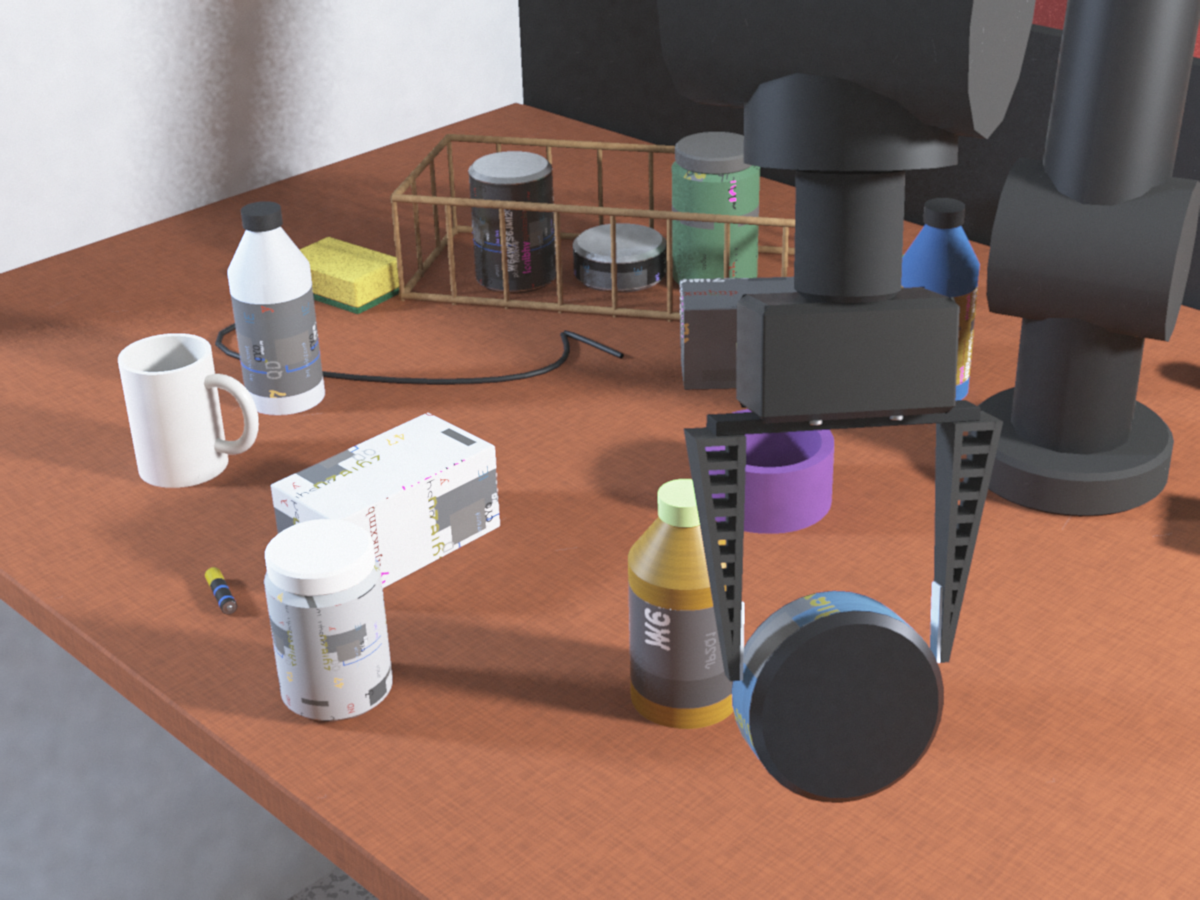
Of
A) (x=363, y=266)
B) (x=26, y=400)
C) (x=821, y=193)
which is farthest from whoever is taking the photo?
(x=363, y=266)

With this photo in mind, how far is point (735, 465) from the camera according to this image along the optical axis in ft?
2.210

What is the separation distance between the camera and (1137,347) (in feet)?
3.786

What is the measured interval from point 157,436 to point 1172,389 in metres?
0.778

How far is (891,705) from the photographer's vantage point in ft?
2.309

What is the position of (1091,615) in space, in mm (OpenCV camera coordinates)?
(311, 105, 1074)

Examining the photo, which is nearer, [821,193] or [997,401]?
[821,193]

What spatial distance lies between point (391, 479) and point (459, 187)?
2.311 ft

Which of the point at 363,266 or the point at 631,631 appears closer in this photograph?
the point at 631,631

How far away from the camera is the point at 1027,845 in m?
0.897

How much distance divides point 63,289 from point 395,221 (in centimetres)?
32.8

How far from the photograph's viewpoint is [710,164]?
4.745 feet

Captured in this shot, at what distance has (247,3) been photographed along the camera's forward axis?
1687 millimetres

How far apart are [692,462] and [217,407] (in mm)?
645

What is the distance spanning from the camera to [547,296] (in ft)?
4.974

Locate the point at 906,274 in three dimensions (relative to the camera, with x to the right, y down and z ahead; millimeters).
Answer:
(232, -133, 1285)

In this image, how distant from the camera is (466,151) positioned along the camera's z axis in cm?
185.1

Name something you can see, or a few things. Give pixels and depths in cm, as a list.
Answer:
- can (838, 696): 69.8 cm
- mug (180, 410): 121.3 cm
